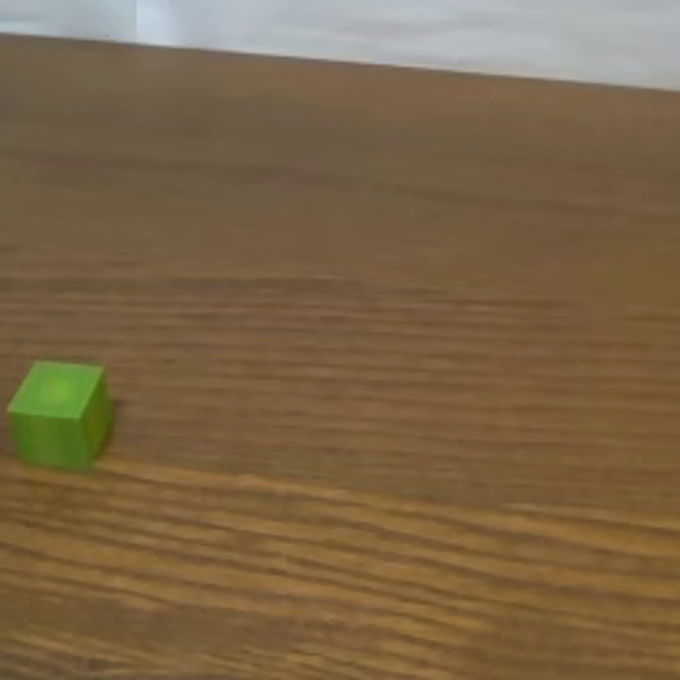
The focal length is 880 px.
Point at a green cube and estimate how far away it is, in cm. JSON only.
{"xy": [60, 408], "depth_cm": 31.0}
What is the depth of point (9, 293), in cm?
39.7
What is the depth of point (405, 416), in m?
0.345
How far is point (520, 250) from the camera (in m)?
0.447
